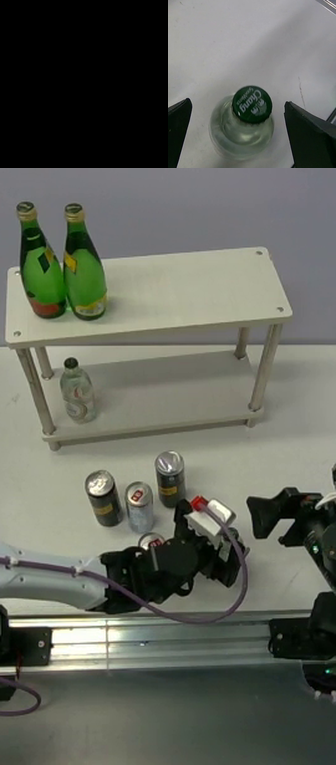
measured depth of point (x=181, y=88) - 11.1 inches
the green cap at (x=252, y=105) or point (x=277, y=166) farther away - point (x=277, y=166)
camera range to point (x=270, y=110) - 4.5 inches
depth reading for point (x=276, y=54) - 13.6 inches
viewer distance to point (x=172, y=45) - 12.3 inches
